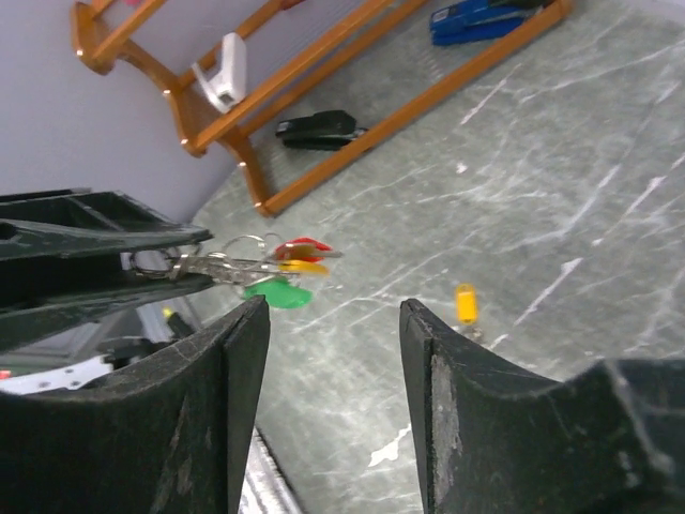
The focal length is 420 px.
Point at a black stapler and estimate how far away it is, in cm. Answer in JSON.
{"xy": [329, 131], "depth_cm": 58.4}
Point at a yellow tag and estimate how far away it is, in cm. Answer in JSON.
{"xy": [467, 304], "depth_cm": 48.5}
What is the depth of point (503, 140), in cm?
52.5
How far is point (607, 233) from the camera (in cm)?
44.3
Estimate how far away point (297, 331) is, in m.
0.584
